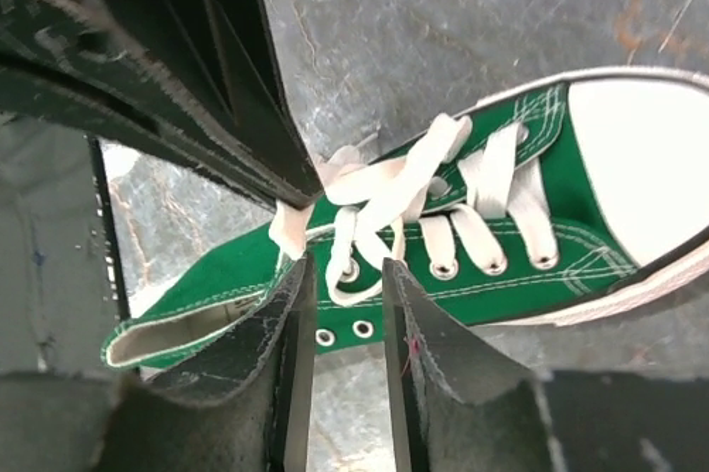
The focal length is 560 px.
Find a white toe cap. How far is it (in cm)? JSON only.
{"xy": [665, 149], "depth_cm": 18.0}
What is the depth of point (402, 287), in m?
0.122
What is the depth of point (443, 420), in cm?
6.3
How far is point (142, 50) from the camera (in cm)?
12.4
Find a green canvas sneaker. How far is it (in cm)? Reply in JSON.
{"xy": [562, 202], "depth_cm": 18.8}
